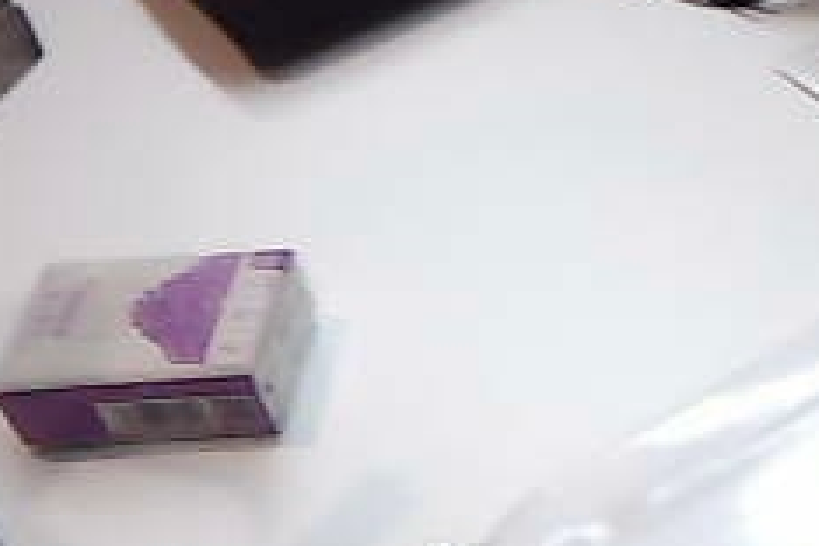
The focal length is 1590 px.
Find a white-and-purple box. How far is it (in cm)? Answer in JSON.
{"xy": [138, 348], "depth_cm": 42.6}
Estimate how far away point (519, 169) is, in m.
0.507
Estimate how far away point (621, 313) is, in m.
0.450
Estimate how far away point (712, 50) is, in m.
0.539
